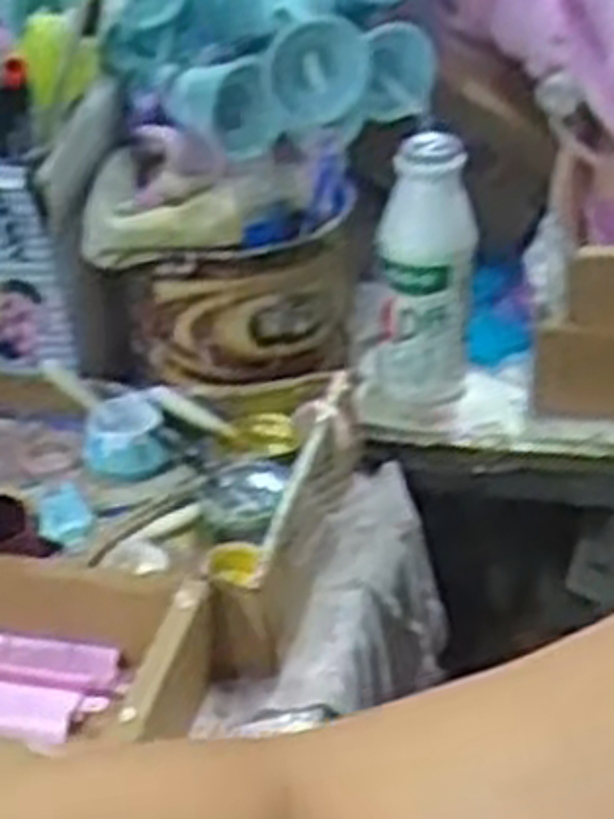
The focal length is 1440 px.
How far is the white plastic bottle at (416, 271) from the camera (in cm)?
79.1
